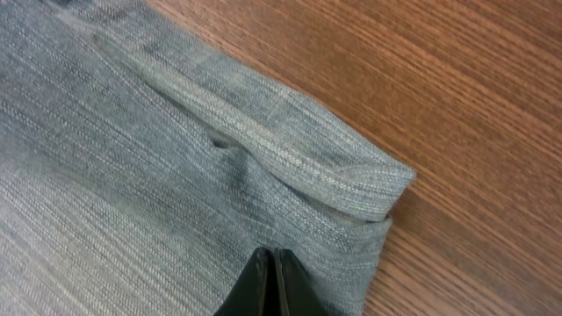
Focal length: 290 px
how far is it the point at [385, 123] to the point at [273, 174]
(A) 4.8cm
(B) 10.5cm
(A) 4.8cm
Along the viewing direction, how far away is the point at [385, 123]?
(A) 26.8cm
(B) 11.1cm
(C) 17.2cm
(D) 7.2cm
(B) 11.1cm
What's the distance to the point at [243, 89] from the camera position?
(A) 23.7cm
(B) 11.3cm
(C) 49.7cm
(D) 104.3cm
(B) 11.3cm
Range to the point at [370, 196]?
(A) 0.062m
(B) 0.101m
(B) 0.101m
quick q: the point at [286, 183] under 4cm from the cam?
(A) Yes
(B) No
(B) No
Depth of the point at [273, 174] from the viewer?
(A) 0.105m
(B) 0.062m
(A) 0.105m
